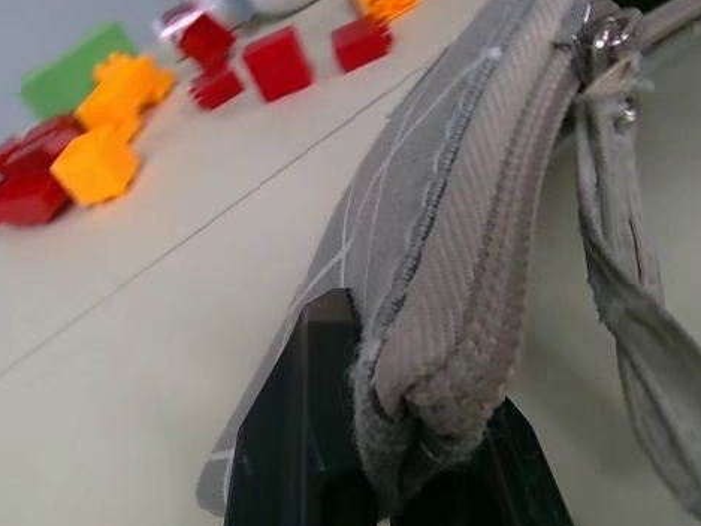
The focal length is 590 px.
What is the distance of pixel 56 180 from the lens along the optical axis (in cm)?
34.0

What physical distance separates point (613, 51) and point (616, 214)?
2.1 cm

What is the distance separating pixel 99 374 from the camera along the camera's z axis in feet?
0.700

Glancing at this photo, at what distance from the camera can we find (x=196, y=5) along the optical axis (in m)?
0.456

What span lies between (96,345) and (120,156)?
0.474ft

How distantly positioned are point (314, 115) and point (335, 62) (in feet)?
0.192

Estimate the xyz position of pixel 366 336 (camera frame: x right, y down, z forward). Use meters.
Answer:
(0.002, 0.008, 0.068)

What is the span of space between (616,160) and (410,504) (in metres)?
0.048

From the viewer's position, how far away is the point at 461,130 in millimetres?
72

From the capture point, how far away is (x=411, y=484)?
0.206ft

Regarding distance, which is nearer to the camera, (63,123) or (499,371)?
(499,371)

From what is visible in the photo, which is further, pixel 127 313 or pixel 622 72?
pixel 127 313

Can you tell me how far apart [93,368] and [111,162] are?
0.487ft

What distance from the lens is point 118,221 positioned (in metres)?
0.309

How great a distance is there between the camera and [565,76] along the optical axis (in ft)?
0.241

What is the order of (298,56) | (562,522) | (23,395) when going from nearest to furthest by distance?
(562,522), (23,395), (298,56)

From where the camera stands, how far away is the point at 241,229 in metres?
0.251

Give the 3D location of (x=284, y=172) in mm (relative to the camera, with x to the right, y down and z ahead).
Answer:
(-31, -42, 274)

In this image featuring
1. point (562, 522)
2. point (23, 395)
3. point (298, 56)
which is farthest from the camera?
point (298, 56)

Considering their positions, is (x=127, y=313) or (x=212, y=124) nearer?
(x=127, y=313)

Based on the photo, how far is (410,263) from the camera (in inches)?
2.63

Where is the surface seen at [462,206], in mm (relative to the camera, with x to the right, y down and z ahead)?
(12, -6, 65)
